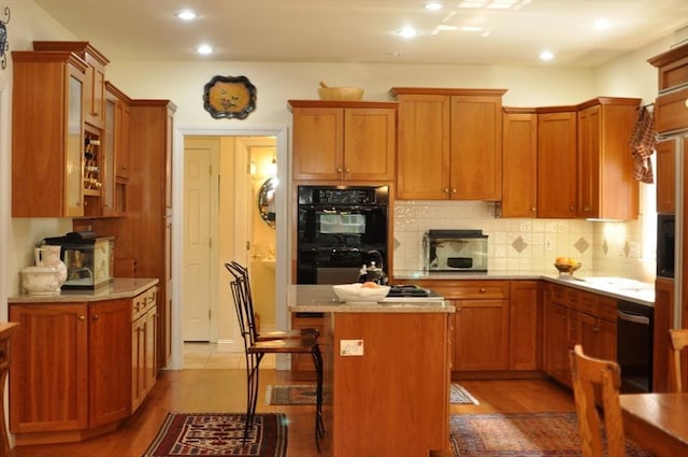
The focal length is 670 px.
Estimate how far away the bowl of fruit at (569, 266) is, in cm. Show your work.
Endpoints: (553, 264), (581, 265)
Physical span ~ 23.3 cm
Apparent span = sqrt((581 - 553)**2 + (265 - 264)**2) = 28 px
Depth = focal length * physical span / apparent span = 670 * 23.3 / 28 = 557.5 cm
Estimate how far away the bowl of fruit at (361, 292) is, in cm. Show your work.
Endpoints: (332, 288), (390, 288)
Physical span ~ 30.5 cm
Apparent span = 390 - 332 = 58 px
Depth = focal length * physical span / apparent span = 670 * 30.5 / 58 = 352.3 cm
